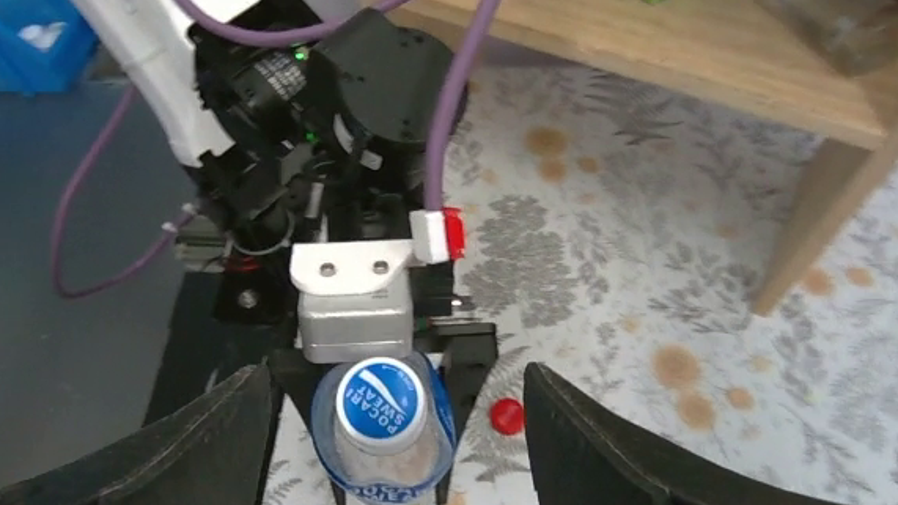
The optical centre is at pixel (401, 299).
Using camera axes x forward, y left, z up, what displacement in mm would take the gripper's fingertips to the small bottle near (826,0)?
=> (232, -267, 206)
